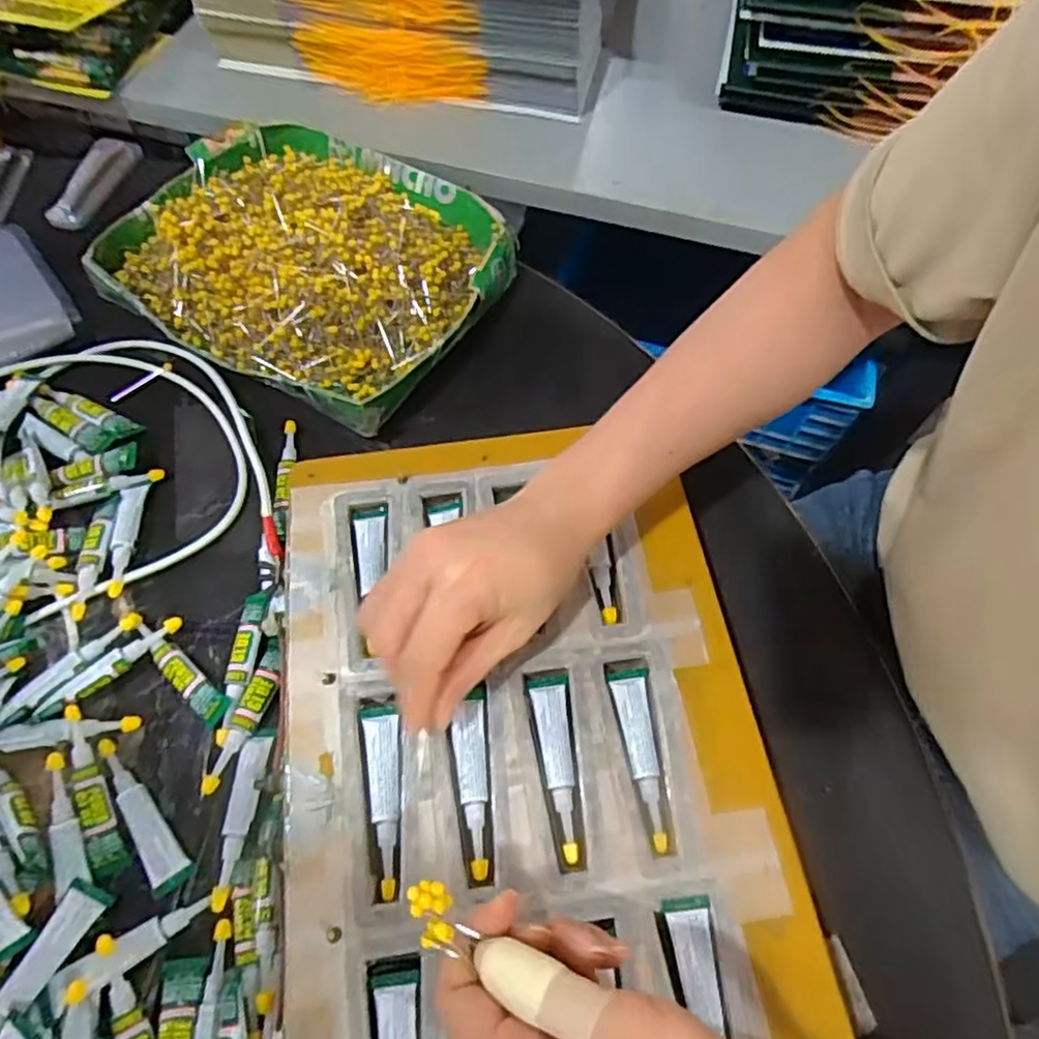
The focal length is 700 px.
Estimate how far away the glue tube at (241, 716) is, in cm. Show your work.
Edge pixels: (281, 651), (202, 795)
Real size ≈ 8.6 cm
Apparent size = √((281 - 202)² + (795 - 651)²) = 164 px
Distance = focal length · real size / apparent size = 700 · 8.6 / 164 = 36.7 cm
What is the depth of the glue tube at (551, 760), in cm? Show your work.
Edge pixels: (545, 671), (567, 873)
Real size ≈ 9.7 cm
Apparent size = √((567 - 545)² + (873 - 671)²) = 203 px
Distance = focal length · real size / apparent size = 700 · 9.7 / 203 = 33.4 cm
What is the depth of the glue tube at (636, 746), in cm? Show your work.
Edge pixels: (624, 662), (656, 855)
Real size ≈ 9.4 cm
Apparent size = √((656 - 624)² + (855 - 662)²) = 196 px
Distance = focal length · real size / apparent size = 700 · 9.4 / 196 = 33.6 cm
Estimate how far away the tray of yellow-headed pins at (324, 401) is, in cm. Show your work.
Edge pixels: (82, 257), (516, 273)
Real size ≈ 32.2 cm
Apparent size = √((516 - 82)² + (273 - 257)²) = 434 px
Distance = focal length · real size / apparent size = 700 · 32.2 / 434 = 51.9 cm
